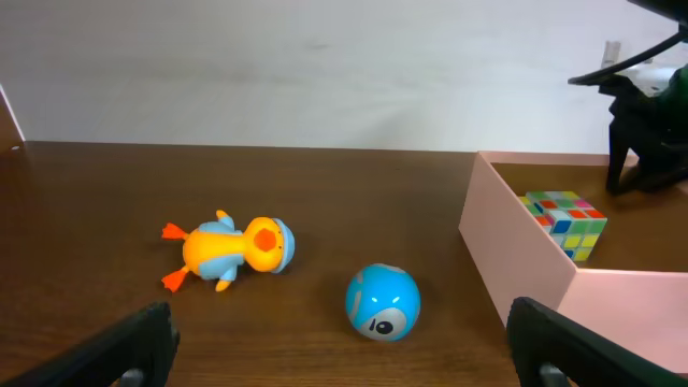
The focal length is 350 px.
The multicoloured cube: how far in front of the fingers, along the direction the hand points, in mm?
223 millimetres
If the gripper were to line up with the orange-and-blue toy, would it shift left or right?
Left
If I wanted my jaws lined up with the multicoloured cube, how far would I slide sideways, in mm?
220 millimetres to the right
